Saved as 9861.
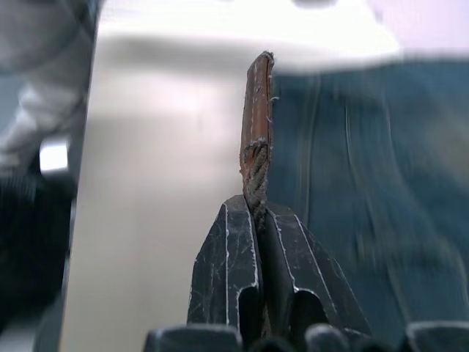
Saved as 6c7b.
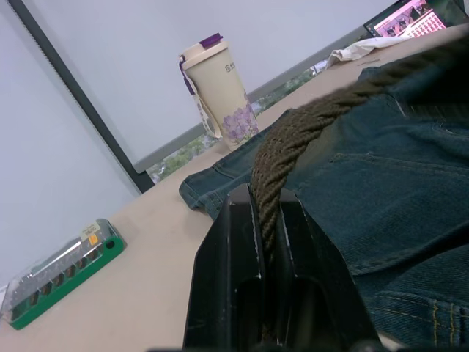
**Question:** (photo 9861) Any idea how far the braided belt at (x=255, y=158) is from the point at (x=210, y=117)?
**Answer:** About 9 inches, straight-line.

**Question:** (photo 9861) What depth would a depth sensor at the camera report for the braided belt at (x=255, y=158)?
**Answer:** The depth is 3 inches.

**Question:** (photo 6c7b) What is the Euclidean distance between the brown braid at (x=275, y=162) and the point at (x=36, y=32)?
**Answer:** I get 29 inches.

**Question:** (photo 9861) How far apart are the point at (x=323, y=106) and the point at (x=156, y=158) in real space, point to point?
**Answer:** Looks like 7 inches.

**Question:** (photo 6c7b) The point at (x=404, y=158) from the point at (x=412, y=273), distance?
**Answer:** The distance is about 5 inches.

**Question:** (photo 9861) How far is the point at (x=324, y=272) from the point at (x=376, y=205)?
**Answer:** The distance is about 7 inches.

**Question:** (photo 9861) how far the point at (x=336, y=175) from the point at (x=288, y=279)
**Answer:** About 8 inches apart.

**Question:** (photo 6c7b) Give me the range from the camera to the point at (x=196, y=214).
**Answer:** 15 inches, roughly.

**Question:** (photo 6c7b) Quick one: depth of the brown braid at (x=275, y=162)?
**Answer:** About 3 inches from the camera.

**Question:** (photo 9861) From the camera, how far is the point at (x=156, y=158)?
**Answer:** I'd estimate 10 inches.

